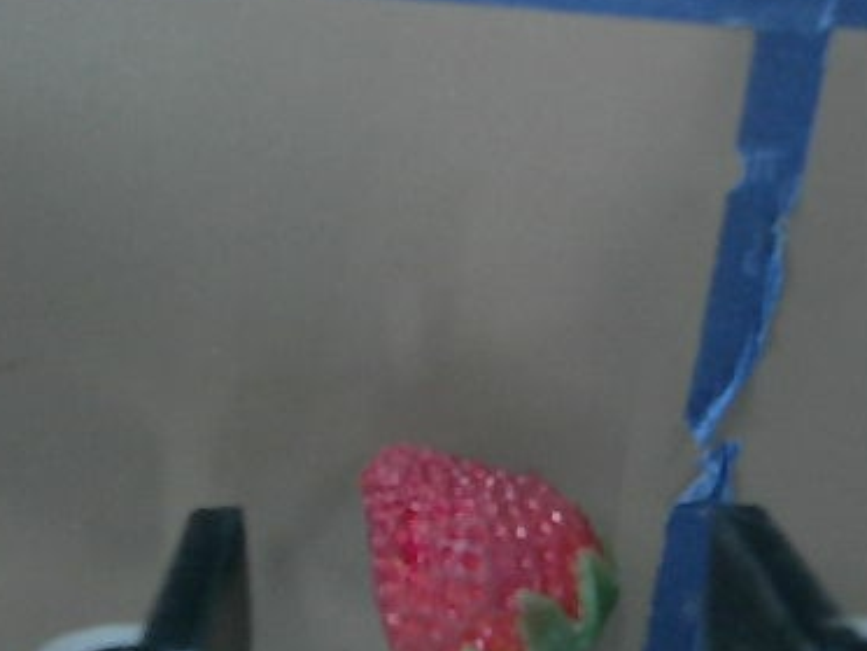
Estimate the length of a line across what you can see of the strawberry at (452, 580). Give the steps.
Actual span: about 3.0 cm
Endpoints: (389, 644), (549, 484)
Apparent span = sqrt((549 - 389)^2 + (644 - 484)^2) = 226 px
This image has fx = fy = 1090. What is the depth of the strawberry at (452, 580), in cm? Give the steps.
Distance = focal length * actual span / apparent span = 1090 * 3.0 / 226 = 14.5 cm
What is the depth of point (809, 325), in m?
0.15
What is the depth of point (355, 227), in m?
0.14
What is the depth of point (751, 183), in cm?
14.6
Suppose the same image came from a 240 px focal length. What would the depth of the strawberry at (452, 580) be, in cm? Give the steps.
Distance = focal length * actual span / apparent span = 240 * 3.0 / 226 = 3.2 cm
